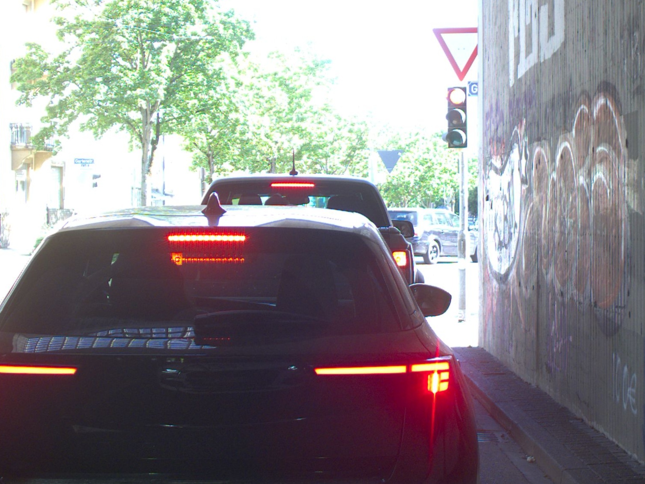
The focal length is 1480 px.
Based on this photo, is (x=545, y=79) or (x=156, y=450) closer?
(x=156, y=450)

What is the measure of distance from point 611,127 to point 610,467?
2.29 metres

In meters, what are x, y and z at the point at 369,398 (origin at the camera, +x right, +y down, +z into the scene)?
(0.14, 0.45, 4.27)

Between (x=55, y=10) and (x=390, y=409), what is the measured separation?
61.9m

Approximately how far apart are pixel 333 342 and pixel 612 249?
5.33 meters

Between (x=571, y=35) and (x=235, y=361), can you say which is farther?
(x=571, y=35)

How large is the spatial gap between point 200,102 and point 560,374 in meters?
50.2

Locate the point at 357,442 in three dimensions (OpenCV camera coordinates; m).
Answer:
(0.10, 0.59, 4.36)

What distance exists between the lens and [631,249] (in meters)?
8.82

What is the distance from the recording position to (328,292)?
4.66m

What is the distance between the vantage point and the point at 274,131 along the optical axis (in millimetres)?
66659

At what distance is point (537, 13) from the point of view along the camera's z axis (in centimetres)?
1256

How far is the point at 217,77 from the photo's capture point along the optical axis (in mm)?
56105

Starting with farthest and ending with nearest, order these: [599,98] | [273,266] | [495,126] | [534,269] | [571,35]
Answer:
[495,126] > [534,269] > [571,35] > [599,98] > [273,266]

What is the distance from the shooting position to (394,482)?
14.7ft

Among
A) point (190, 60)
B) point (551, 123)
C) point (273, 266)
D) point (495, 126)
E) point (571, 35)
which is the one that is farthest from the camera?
point (190, 60)

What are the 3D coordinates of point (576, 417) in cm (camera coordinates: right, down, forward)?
(179, 123, 1041)

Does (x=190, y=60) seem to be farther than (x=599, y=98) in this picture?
Yes

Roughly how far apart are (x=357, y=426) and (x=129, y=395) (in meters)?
0.66

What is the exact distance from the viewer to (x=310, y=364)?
4.40 metres

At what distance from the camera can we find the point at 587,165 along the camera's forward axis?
10.3 metres

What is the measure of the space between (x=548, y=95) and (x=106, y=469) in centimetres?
828

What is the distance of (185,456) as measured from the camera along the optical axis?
4.36 meters
